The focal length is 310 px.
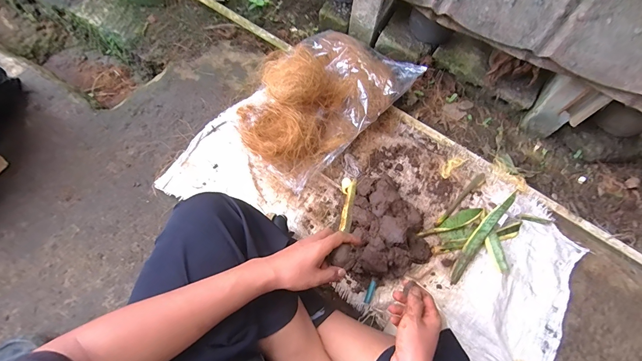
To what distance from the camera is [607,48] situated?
528mm

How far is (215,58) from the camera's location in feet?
2.976

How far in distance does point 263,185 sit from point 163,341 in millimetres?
433

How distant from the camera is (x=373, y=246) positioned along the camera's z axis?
0.647 metres

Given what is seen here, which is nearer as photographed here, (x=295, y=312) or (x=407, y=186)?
(x=295, y=312)

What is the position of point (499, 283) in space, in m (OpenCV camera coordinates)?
(0.392, 0.226, 0.686)

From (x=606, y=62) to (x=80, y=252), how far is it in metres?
1.099

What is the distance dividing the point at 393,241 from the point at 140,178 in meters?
0.616

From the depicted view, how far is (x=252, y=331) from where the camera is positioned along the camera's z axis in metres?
0.456

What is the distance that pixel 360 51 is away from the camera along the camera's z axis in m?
0.813

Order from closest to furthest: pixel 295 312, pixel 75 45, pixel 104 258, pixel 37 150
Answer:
pixel 295 312, pixel 104 258, pixel 37 150, pixel 75 45

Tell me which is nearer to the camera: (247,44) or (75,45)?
(247,44)

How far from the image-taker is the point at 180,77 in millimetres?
878

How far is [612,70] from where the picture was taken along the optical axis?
0.549m

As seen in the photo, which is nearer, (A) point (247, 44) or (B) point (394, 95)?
(B) point (394, 95)

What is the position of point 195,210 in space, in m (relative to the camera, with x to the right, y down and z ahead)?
(-0.193, 0.046, 0.482)

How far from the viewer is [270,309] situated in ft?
1.635

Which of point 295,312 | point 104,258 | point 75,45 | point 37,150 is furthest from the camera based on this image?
point 75,45

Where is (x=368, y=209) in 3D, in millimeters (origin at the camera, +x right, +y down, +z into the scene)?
(109, 66, 718)

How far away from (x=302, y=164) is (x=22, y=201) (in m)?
0.648

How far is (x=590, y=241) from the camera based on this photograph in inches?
29.47

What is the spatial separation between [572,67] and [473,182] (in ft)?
1.041

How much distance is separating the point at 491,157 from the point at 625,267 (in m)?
0.385
